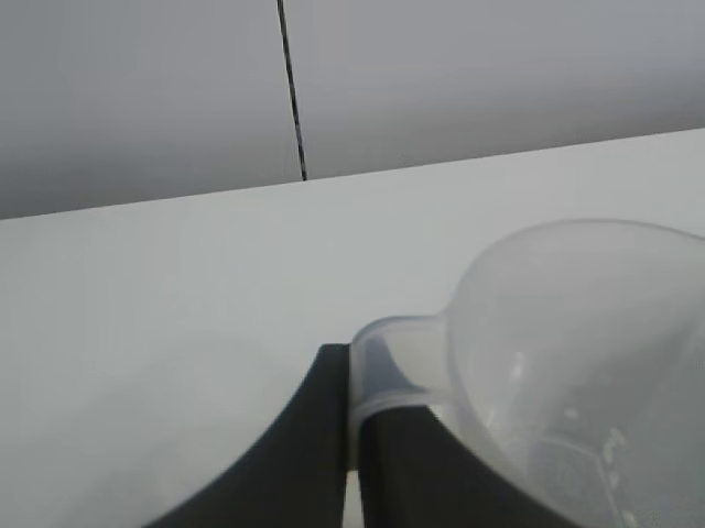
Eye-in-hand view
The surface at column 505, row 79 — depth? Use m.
Around 0.479 m.
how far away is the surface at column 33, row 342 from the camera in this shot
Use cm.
Its depth is about 30.4 cm.
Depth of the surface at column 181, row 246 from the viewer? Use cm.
36.0 cm, roughly.
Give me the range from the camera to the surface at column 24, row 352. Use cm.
29.9 cm from the camera.
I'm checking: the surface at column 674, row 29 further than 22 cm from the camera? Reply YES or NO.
YES
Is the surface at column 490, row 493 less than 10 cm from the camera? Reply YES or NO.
YES
